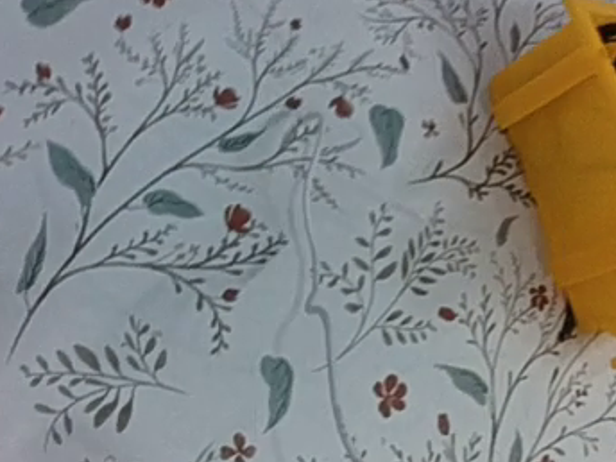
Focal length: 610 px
(1) how far past the spot at 248,328 is the spot at 484,355, depth-wise
Roughly is fine.
Solution: 4 cm
(2) Determine the distance from the spot at 484,355 to the spot at 124,461. Roughly is fine.
Solution: 16 cm
(3) Please report how much more distance separates the camera from the spot at 459,102 than from the spot at 611,183. Roughly is fine.
Solution: 5 cm
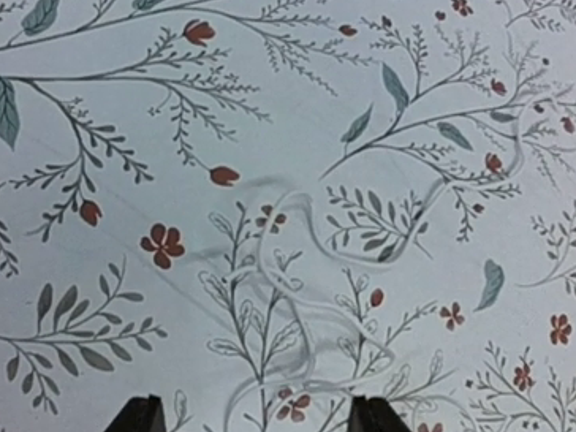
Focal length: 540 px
(4) how far past the spot at 165,298 is the spot at 497,208, depth-wise
Roughly is fine.
Solution: 6 cm
(5) Determine the distance from the spot at 111,431 to the spot at 261,277. Roughly is fine.
Solution: 13 cm
(6) Please report how much more distance separates the camera from the spot at 361,377 than from the spot at 111,431. Roughly is fine.
Solution: 13 cm
